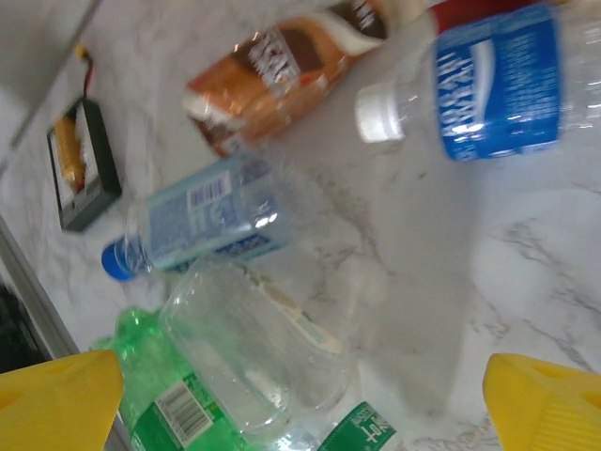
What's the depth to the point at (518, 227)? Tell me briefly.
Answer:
Close to 18.5 cm.
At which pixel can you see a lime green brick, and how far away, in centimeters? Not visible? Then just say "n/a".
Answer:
n/a
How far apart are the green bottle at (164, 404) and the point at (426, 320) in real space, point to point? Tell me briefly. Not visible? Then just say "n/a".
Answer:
14.4 cm
